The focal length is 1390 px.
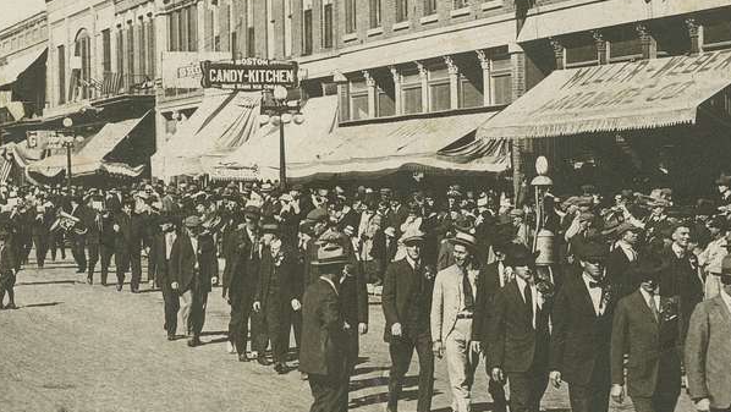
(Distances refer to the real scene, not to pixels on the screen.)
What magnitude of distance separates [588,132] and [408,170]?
7.29 meters

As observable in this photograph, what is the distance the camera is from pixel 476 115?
101 ft

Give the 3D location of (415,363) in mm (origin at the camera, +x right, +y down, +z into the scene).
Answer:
(653, 2078, 18329)

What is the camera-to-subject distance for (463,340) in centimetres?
1282

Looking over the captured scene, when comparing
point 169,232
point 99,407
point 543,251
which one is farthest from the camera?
point 169,232

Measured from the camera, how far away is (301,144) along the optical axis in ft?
124

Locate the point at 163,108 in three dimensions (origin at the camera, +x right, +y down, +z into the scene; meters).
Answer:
(-7.23, -3.50, 50.42)

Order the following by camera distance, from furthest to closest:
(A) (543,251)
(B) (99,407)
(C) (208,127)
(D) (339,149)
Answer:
(C) (208,127)
(D) (339,149)
(A) (543,251)
(B) (99,407)

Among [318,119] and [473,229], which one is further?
[318,119]

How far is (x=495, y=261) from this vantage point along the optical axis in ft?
41.4

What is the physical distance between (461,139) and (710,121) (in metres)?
8.08

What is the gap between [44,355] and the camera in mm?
18880

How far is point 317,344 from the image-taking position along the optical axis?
1127 centimetres

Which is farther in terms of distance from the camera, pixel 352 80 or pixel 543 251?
pixel 352 80

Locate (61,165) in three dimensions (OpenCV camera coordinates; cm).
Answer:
(-1103, -146, 5134)

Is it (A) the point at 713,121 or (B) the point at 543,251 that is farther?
(A) the point at 713,121

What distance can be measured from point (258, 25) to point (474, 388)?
29.0 meters

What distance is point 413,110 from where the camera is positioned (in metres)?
34.5

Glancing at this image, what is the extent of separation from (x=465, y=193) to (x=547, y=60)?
338 centimetres

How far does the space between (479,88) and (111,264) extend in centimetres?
1232

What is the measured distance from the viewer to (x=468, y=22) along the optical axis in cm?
3145

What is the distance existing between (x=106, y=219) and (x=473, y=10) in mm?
9328

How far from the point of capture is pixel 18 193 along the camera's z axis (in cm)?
4557
